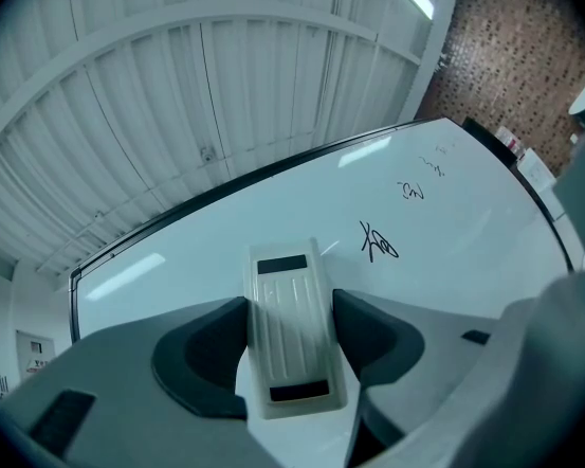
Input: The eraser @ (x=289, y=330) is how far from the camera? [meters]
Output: 0.083 meters
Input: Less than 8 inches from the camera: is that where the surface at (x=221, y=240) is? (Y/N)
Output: Y
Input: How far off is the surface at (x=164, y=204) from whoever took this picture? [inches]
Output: 50.4 inches
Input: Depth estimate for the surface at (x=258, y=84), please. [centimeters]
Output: 93.0 centimeters
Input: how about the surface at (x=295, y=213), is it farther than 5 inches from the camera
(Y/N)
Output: Y
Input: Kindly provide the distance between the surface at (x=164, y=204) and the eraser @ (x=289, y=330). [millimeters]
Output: 1753 millimeters
